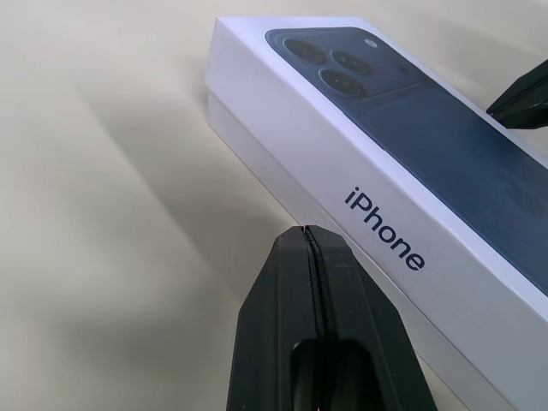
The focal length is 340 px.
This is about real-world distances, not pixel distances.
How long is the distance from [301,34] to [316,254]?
0.301 feet

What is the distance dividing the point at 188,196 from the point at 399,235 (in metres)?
0.069

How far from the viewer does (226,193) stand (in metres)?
0.121

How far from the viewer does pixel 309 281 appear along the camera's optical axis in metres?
0.068

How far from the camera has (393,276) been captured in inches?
3.75

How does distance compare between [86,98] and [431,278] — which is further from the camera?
[86,98]

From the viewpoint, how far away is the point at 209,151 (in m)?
0.129

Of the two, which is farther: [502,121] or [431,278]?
[502,121]

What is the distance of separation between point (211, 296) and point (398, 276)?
0.054 m

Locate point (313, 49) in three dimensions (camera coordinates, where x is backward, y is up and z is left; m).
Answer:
(-0.124, 0.058, -0.015)

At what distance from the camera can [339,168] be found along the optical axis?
0.097 m

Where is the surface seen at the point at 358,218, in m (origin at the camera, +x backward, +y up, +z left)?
(-0.097, -0.004, -0.024)

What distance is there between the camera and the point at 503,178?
11.2 centimetres

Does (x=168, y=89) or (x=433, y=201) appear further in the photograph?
(x=168, y=89)

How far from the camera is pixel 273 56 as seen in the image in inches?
4.27

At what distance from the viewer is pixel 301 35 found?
0.127 m

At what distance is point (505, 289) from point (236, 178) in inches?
3.50

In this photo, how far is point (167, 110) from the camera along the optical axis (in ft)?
0.439

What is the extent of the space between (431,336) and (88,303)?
0.096 metres

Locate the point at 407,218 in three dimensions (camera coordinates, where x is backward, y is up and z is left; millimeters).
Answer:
(-89, -3, -35)

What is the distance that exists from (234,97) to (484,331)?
104 millimetres
